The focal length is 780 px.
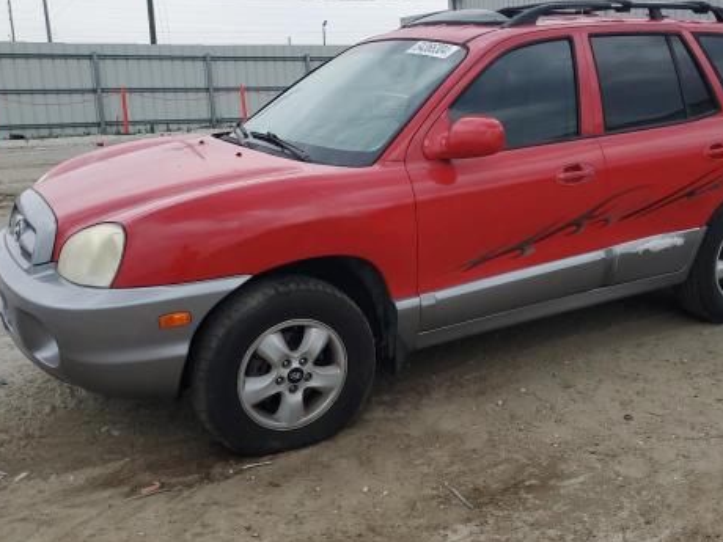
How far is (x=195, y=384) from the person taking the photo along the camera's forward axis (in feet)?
10.2

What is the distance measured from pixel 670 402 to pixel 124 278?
2528 mm

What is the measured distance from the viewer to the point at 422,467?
126 inches

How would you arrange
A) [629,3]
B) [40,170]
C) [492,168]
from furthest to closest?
1. [40,170]
2. [629,3]
3. [492,168]

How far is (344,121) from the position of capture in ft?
12.3

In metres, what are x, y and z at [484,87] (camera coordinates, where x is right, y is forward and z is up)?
(0.58, 3.64, 0.87)

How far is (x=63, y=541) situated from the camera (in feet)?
9.28

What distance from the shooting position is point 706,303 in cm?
449

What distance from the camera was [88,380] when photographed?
3074 mm

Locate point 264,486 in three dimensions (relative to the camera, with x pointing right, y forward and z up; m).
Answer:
(-0.37, 3.11, -0.83)

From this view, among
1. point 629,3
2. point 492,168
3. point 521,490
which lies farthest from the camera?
point 629,3

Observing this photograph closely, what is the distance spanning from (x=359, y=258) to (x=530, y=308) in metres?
1.02

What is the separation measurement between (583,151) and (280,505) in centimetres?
220

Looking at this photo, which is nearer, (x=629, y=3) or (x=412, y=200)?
(x=412, y=200)

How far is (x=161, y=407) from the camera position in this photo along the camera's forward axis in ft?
12.5

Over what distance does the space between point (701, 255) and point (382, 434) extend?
2.22 meters

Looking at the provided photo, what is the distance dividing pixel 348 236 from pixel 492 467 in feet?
3.64

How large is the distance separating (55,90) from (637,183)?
20377 millimetres

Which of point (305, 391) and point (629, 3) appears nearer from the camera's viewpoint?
point (305, 391)

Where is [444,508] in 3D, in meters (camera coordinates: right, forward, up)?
(0.31, 2.92, -0.88)

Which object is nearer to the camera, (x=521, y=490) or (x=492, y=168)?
(x=521, y=490)

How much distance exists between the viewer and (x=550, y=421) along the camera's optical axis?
3.55 m

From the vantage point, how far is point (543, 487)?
302cm
